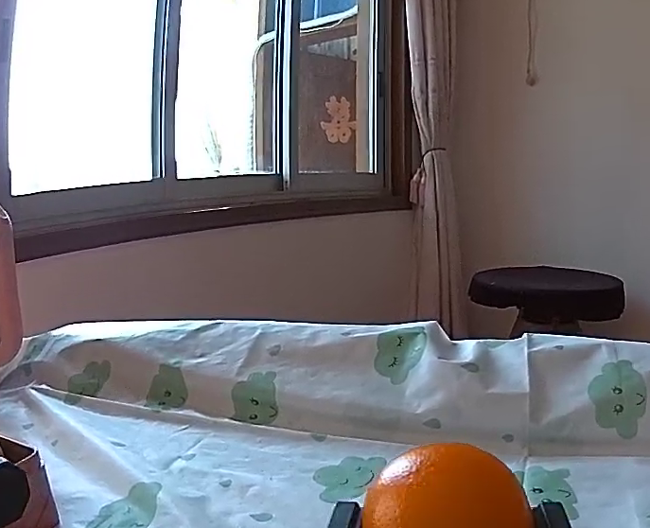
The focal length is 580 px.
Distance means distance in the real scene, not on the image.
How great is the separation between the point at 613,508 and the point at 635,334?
2252 millimetres

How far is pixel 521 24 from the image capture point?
242.0cm

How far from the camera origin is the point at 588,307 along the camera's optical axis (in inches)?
74.48

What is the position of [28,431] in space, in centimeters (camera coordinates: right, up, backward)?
(-27.2, -13.4, -45.9)

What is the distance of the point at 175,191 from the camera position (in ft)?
5.491

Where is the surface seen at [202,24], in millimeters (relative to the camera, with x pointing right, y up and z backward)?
(-420, 782, -1755)

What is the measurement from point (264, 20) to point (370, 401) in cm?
185.2

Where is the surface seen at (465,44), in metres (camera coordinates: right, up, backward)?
(0.616, 1.067, -2.593)

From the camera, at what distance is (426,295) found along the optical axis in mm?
2458

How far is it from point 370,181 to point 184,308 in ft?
3.509

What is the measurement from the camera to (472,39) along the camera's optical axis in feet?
8.435

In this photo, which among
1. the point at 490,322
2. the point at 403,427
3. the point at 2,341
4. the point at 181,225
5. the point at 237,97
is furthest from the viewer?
the point at 490,322

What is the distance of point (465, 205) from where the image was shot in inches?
104.21

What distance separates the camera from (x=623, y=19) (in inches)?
83.75

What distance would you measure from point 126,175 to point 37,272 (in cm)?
41.8

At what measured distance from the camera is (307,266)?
203.7 centimetres

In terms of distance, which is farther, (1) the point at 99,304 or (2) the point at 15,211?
(1) the point at 99,304

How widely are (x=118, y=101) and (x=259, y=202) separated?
1.916 feet

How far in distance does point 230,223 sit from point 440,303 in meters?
1.064

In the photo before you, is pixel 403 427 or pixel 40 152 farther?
pixel 40 152

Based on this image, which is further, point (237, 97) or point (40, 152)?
point (237, 97)

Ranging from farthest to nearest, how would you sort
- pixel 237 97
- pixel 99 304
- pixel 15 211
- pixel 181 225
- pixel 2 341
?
pixel 237 97
pixel 181 225
pixel 99 304
pixel 15 211
pixel 2 341

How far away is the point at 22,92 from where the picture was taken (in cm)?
130.1
